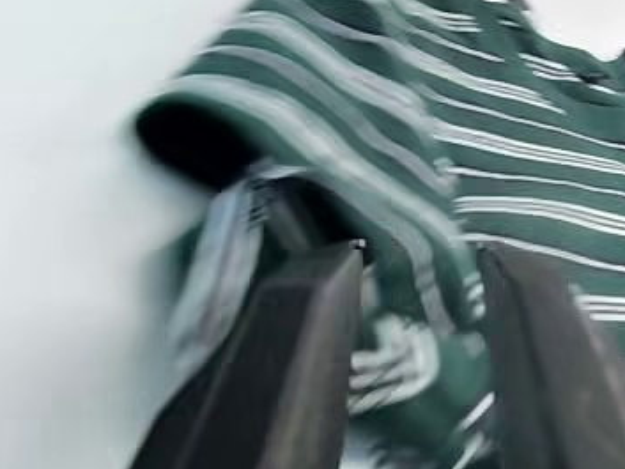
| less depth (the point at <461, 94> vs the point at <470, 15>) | point at <461, 94> |
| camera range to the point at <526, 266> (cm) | 7.9 |
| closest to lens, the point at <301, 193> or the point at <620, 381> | point at <620, 381> |
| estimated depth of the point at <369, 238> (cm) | 11.8 |
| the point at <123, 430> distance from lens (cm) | 10.6 |
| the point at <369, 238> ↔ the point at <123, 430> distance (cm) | 5.8 |
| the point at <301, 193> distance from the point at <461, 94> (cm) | 11.5 |
